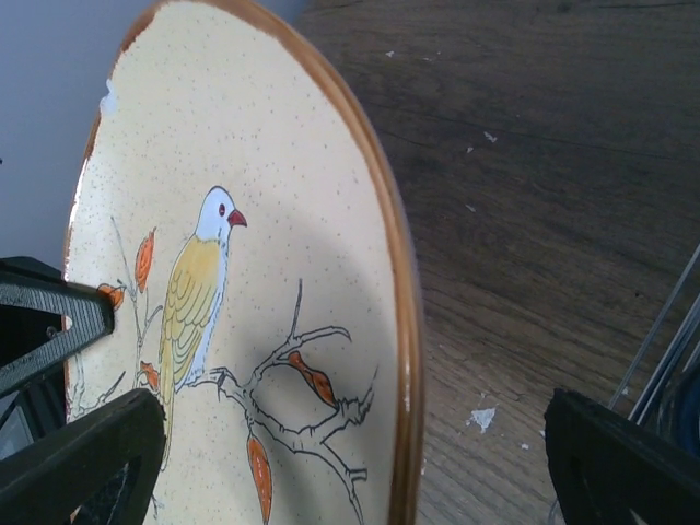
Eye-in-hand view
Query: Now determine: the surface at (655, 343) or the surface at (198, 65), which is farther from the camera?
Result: surface at (655, 343)
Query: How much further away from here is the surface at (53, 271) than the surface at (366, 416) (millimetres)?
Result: 128
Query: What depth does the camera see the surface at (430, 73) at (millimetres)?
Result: 443
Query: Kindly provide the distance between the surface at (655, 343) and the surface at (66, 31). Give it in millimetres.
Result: 658
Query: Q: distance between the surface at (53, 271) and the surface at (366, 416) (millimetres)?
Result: 195
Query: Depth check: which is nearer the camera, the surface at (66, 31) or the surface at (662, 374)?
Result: surface at (662, 374)
